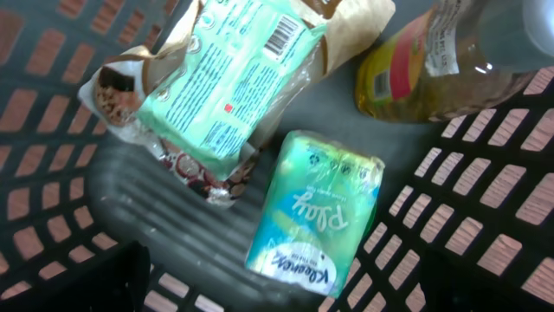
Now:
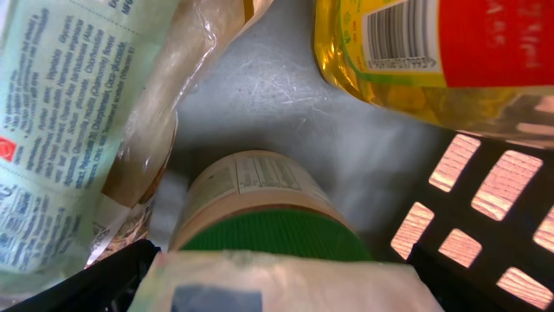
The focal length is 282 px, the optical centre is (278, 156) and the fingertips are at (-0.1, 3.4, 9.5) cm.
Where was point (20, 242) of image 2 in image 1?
[223, 144]
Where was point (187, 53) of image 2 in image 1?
[297, 84]
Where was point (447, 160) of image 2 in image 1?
[423, 163]
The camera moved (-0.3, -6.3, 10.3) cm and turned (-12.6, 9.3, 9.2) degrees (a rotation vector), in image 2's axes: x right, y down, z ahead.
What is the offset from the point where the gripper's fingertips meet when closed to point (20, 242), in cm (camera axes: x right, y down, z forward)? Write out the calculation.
Same point in image 1: (223, 144)
Lens distortion: small
Corrected for the turn = (223, 144) rotated by (12.6, -9.3, -9.2) degrees = (164, 92)
Shift in y = 92 - 242 = -150 px
Pixels from centre = 92 - 156 = -64 px
Depth = (focal length * move down - pixels from centre * move ahead) / shift = (282 * (-6.3) - (-64) * 10.3) / (-150) = (-1776.6 - (-659.2)) / (-150) = -1117.4 / (-150) = 7.4 cm
Right of the camera = (x - centre x) * depth / focal length = (20 - 278) * 7.4 / 282 = -6.8 cm
Down from the camera = (y - centre y) * depth / focal length = (242 - 156) * 7.4 / 282 = 2.3 cm
From the fingertips = (right, down, depth) - fingertips = (-6.8, 2.3, 7.4) - (-0.1, 3.4, 9.5) = (-6.7, -1.1, -2.1) cm
Is that point where the fingertips would close? no
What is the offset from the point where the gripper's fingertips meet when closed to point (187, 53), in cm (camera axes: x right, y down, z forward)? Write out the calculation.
Same point in image 1: (297, 84)
Lens distortion: small
Corrected for the turn = (297, 84) rotated by (12.6, -9.3, -9.2) degrees = (233, 14)
Shift in x = 233 - 187 = 46 px
Pixels from centre = 233 - 278 = -45 px
Depth = (focal length * move right - pixels from centre * move ahead) / shift = (282 * (-0.3) - (-45) * 10.3) / 46 = (-84.6 - (-463.5)) / 46 = 378.9 / 46 = 8.2 cm
Right of the camera = (x - centre x) * depth / focal length = (187 - 278) * 8.2 / 282 = -2.6 cm
Down from the camera = (y - centre y) * depth / focal length = (53 - 156) * 8.2 / 282 = -3.0 cm
From the fingertips = (right, down, depth) - fingertips = (-2.6, -3.0, 8.2) - (-0.1, 3.4, 9.5) = (-2.5, -6.4, -1.3) cm
Is that point where the fingertips would close? no
